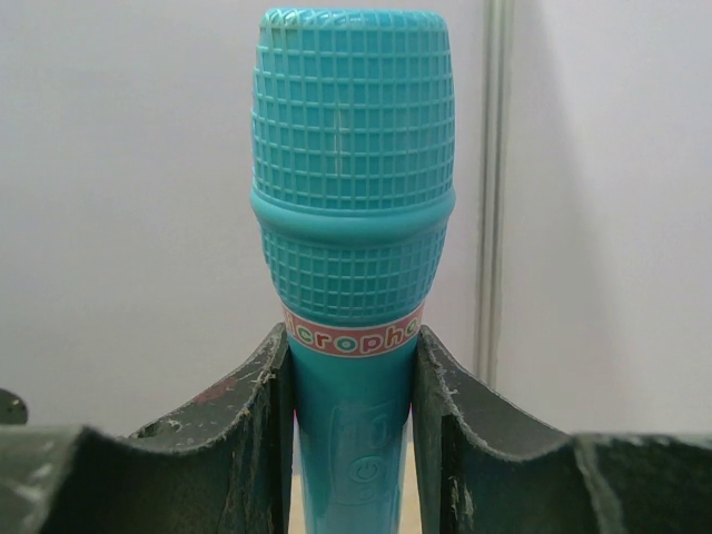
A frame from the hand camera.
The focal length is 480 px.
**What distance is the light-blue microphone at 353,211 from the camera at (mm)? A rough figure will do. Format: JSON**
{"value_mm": 91}

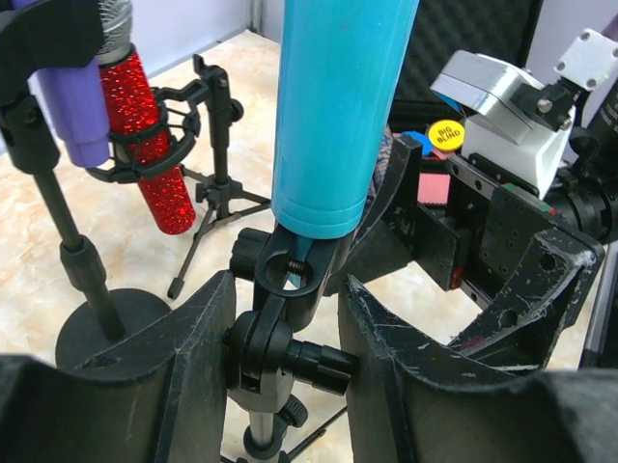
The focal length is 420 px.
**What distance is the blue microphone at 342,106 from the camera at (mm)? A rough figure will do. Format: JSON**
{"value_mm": 108}

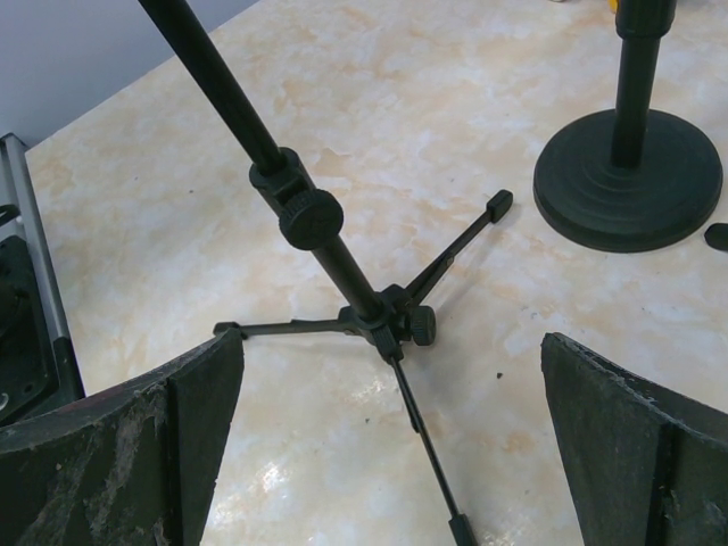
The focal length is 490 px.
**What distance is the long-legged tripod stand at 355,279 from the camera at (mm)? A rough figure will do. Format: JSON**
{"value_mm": 222}

